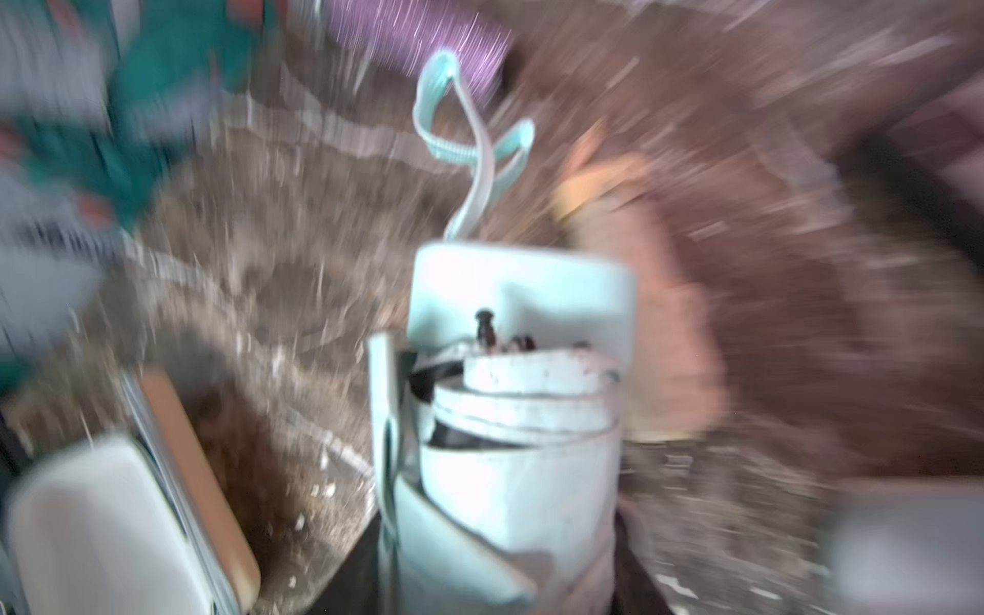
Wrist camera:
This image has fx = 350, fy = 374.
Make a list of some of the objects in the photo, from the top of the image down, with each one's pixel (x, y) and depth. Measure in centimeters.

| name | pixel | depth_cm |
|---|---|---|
| purple thread spool | [400, 36] | 29.1 |
| white plastic container | [120, 524] | 25.5 |

